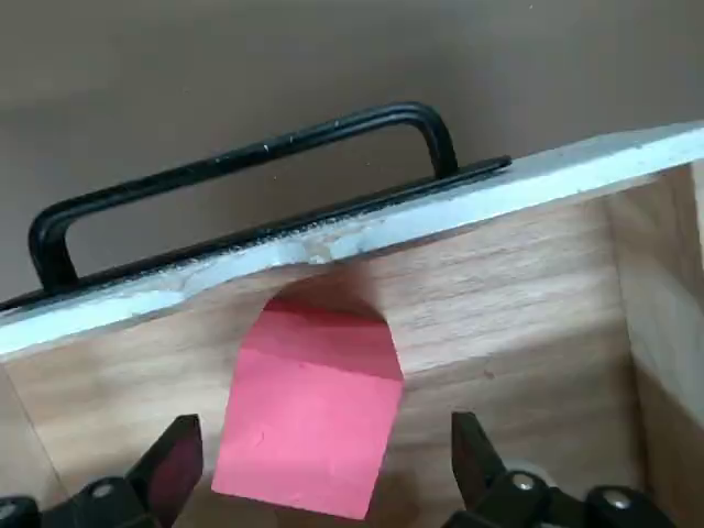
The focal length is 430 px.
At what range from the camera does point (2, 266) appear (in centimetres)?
31.5

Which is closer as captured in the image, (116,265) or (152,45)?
(152,45)

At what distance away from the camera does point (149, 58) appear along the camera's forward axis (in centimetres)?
28.2

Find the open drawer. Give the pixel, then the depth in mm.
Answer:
(517, 286), 208 mm

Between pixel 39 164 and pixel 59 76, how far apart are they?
0.205 feet

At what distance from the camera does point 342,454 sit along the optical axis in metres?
0.150

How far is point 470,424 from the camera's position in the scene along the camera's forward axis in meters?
0.127

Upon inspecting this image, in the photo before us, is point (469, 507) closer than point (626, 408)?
Yes

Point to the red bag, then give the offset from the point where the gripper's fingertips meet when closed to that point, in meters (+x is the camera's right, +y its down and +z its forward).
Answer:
[310,422], offset (-0.006, 0.000, -0.008)

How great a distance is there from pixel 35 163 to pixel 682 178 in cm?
37.3

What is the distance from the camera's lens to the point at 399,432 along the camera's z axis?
0.224m

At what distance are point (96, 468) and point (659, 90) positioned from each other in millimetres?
427

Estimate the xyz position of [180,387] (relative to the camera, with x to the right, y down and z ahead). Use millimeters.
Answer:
(-88, 62, 217)

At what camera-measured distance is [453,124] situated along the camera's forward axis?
299 millimetres

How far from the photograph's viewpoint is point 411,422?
0.223m

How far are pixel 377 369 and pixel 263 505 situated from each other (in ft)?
0.452

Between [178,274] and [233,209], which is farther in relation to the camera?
[233,209]

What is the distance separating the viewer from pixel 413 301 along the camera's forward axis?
208 mm

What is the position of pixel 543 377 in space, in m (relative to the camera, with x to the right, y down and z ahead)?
(0.098, 0.058, 0.218)
